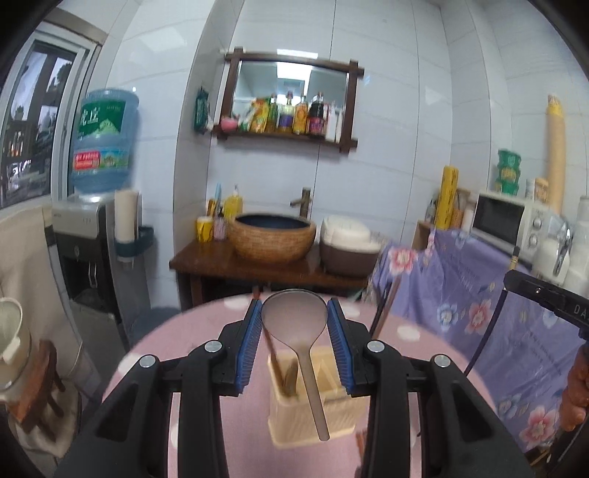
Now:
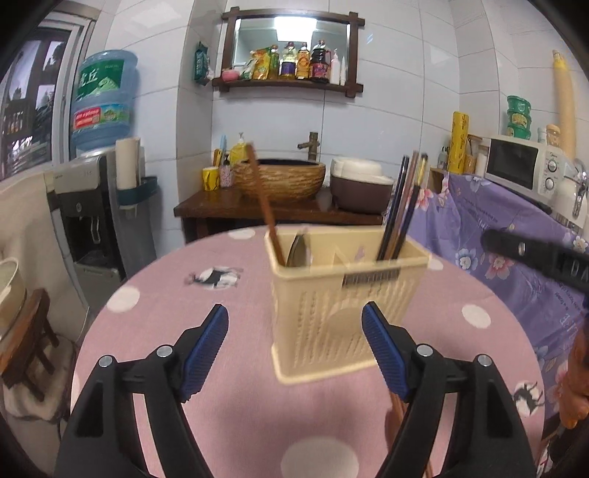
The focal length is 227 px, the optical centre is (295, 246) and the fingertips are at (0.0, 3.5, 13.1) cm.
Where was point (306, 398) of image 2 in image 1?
[295, 458]
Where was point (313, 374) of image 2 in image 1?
[301, 441]
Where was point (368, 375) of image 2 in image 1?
[344, 442]
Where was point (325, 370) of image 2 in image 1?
[311, 439]
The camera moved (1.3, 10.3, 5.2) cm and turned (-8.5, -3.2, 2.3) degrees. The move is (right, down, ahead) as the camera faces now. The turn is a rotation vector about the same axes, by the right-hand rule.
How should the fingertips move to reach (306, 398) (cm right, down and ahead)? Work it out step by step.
Match in image 1: (295, 458)
Lens distortion: too large to triangulate
Depth by eye ≈ 20.3 cm
Right of the camera ≈ 1.2 cm
Down from the camera ≈ 16.2 cm
From the fingertips = (right, down, depth) − fingertips = (1.2, 16.2, 20.3) − (0.0, 3.5, 13.1) = (1.2, 12.7, 7.2) cm
Between the fingers? no
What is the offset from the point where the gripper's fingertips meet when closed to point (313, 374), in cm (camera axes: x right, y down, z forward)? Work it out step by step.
Match in image 1: (301, 441)
Lens distortion: too large to triangulate
Depth by eye ≈ 22.4 cm
Right of the camera ≈ 2.0 cm
Down from the camera ≈ 14.3 cm
From the fingertips = (right, down, depth) − fingertips = (2.0, 14.3, 22.4) − (0.0, 3.5, 13.1) = (2.0, 10.8, 9.3) cm
Between the fingers? no
